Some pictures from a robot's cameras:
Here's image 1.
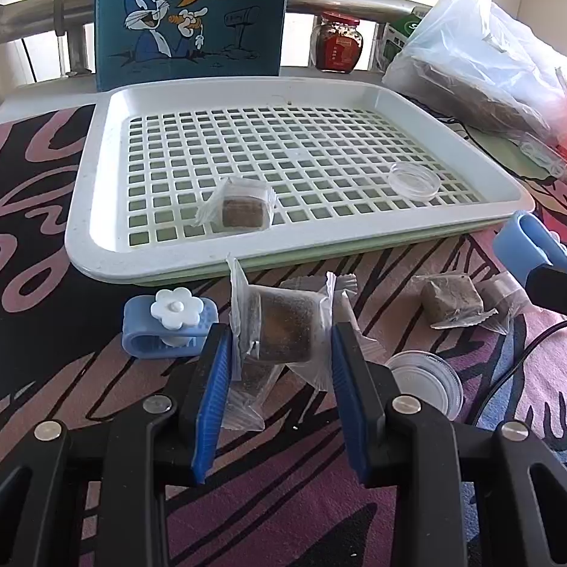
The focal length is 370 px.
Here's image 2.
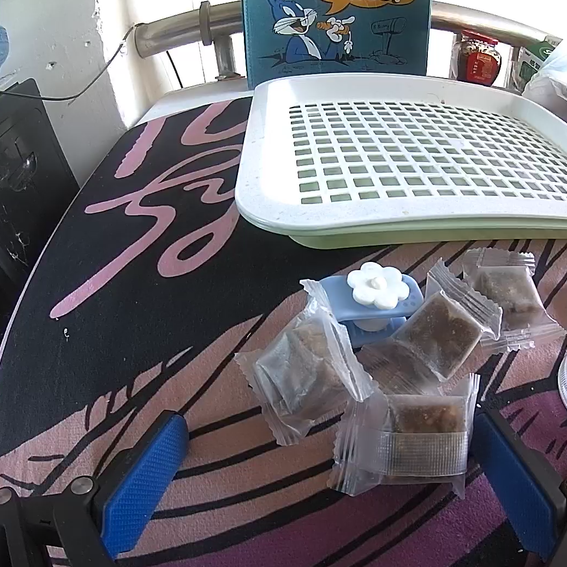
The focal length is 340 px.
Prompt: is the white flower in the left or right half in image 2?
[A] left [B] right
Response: B

